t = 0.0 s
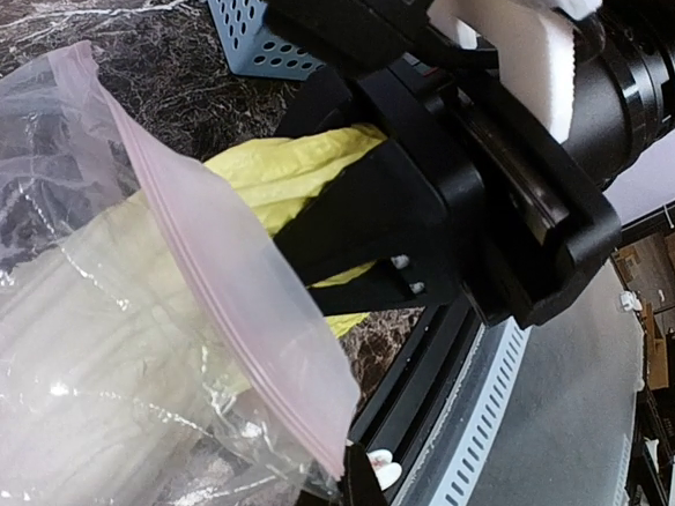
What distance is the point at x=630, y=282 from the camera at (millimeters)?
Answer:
2456 millimeters
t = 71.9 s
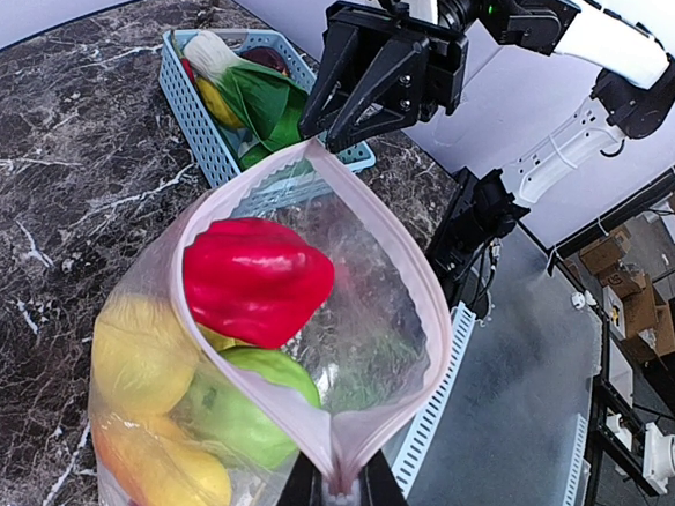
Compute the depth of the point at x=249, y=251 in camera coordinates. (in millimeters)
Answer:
194 millimeters
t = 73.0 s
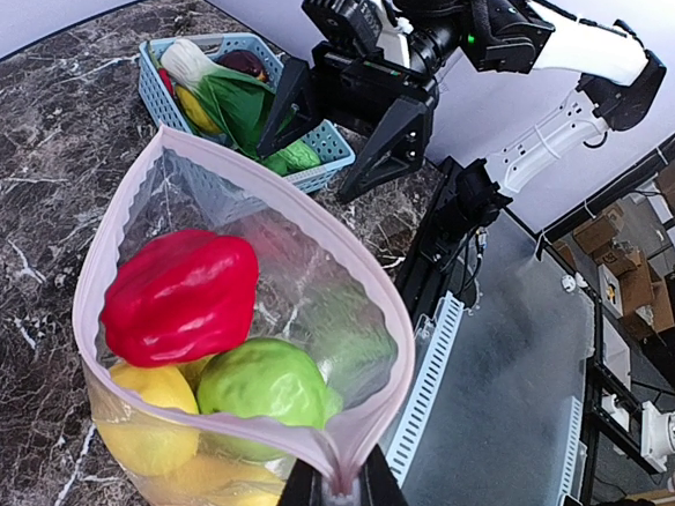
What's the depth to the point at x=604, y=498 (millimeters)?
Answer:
578 millimeters
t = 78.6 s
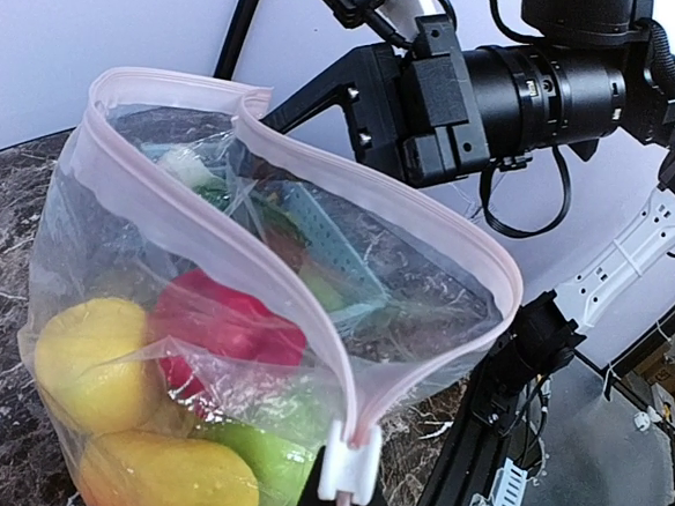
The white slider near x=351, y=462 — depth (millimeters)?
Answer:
69 millimeters
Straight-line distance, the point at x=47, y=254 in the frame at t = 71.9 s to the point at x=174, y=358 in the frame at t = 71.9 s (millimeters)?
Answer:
277 millimeters
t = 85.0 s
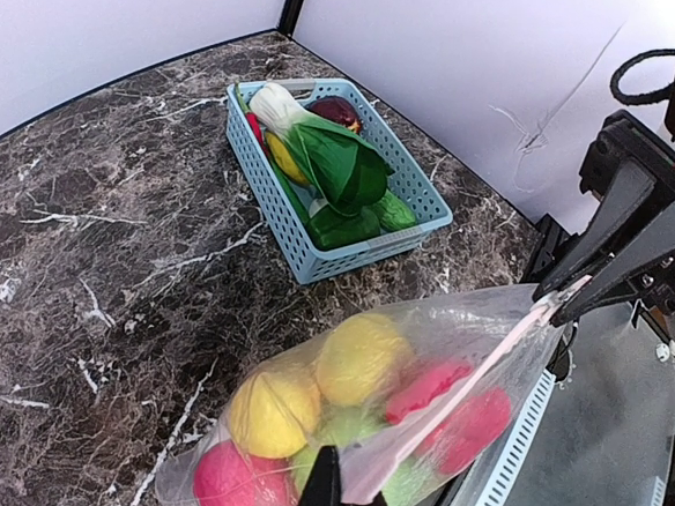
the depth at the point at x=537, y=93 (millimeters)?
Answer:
618 millimeters
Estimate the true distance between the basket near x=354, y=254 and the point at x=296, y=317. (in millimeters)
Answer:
99 millimeters
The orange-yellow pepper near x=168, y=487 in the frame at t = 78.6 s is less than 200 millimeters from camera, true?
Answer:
yes
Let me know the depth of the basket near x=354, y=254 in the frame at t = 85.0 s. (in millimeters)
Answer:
414 millimeters
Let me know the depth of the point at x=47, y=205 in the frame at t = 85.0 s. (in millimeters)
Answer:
401 millimeters
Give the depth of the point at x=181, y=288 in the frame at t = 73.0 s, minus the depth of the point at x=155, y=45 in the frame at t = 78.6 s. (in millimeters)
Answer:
-403 millimeters
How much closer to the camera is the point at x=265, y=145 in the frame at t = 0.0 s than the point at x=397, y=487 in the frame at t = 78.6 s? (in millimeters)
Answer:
253 millimeters
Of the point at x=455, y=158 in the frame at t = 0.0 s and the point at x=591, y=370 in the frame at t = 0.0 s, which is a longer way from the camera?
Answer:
the point at x=591, y=370 in the frame at t = 0.0 s
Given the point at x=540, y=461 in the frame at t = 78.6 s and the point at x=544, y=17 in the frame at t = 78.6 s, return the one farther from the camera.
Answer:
the point at x=540, y=461 in the frame at t = 78.6 s
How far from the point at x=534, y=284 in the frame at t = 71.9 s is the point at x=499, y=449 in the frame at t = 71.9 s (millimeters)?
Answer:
371 millimeters
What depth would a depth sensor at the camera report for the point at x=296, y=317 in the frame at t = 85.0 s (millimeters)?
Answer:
441 millimeters
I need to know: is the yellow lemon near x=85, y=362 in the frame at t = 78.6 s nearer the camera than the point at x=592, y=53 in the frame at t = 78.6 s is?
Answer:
yes
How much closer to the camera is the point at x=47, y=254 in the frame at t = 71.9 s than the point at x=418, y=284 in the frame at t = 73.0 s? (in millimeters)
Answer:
258 millimeters
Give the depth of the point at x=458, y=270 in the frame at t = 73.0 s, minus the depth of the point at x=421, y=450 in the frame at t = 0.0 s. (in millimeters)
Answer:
406 millimeters
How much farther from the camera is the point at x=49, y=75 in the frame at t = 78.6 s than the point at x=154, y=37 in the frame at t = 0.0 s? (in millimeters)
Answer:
201 millimeters
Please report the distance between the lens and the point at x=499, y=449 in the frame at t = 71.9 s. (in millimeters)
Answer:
504 millimeters
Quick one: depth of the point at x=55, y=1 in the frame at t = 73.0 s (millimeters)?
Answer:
449 millimeters
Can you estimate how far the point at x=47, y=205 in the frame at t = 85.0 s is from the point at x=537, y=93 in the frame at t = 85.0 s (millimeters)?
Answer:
790 millimeters
